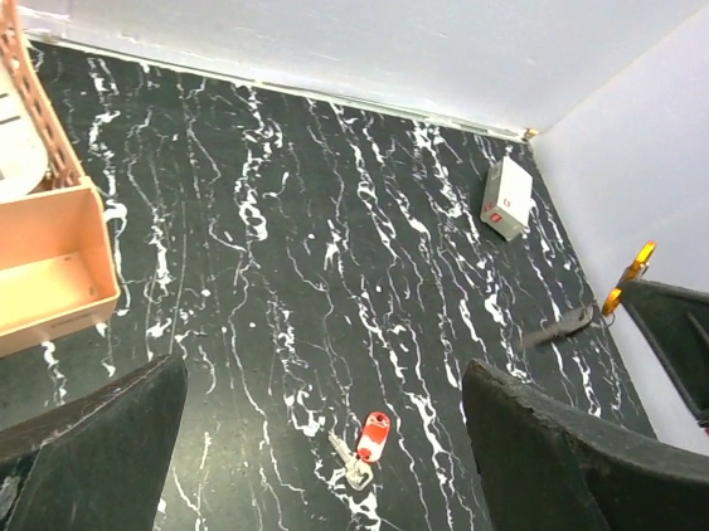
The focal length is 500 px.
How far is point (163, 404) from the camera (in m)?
0.130
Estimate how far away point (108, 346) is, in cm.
36.9
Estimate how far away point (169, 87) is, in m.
0.498
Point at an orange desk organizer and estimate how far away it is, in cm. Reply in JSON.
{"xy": [24, 267], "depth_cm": 35.8}
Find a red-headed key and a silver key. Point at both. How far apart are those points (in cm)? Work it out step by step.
Red-headed key: pixel (377, 427), depth ≈ 45.2 cm
Silver key: pixel (357, 471), depth ≈ 42.8 cm
Difference across the image ≈ 3.8 cm
Depth difference = 45.2 - 42.8 = 2.4 cm
Straight-line distance = √(difference across the image² + depth difference²) = √(3.8² + 2.4²) = 4.5 cm
